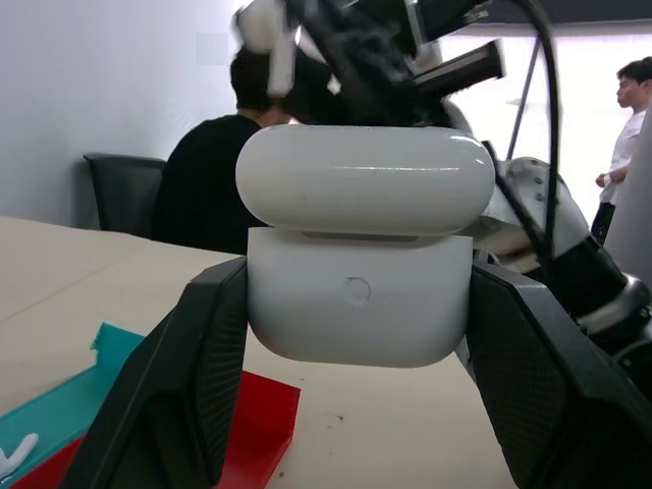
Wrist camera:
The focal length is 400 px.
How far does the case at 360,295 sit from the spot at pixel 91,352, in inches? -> 11.8 inches
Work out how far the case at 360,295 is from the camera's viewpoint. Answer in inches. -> 3.3 inches
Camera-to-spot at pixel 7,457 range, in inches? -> 7.6 inches
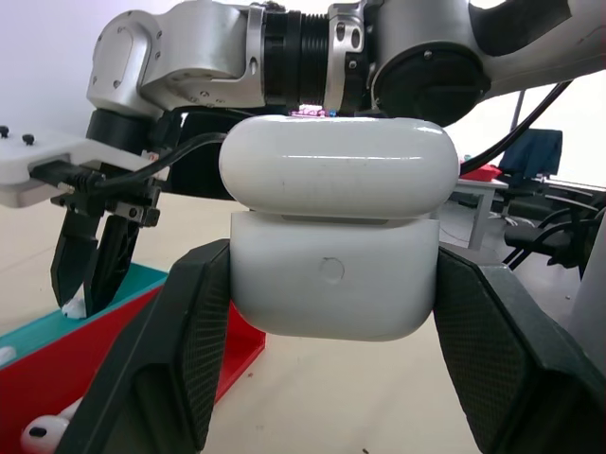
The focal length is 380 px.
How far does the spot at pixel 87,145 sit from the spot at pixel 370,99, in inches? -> 6.7 inches
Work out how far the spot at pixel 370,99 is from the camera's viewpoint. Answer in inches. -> 9.3 inches
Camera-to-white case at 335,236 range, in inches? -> 3.3 inches
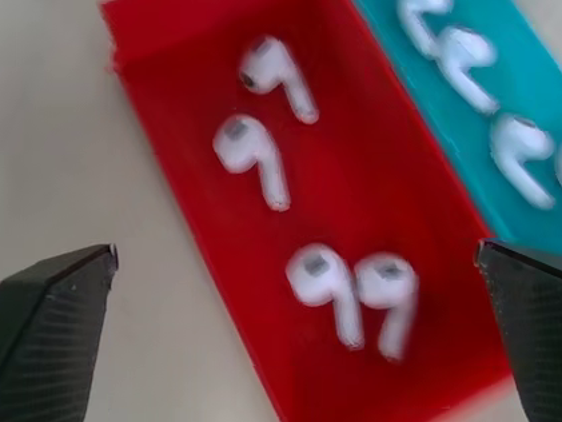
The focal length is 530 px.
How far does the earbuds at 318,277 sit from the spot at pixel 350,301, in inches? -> 0.5 inches
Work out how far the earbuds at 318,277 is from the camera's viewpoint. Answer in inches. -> 6.8 inches
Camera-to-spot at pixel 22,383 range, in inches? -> 2.5 inches
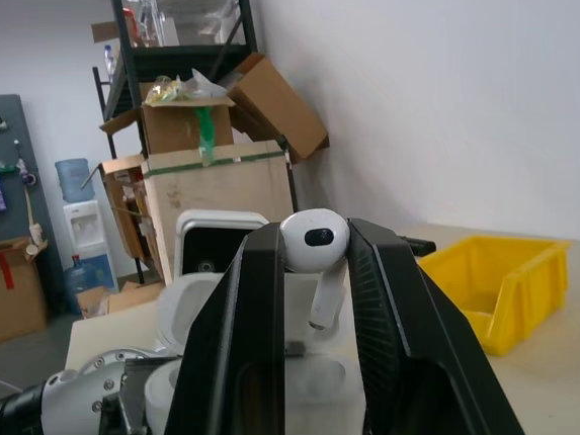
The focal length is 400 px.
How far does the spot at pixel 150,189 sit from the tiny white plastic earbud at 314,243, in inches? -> 43.2 inches
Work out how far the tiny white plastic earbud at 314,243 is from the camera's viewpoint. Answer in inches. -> 3.8 inches
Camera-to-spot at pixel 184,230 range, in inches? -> 7.8 inches
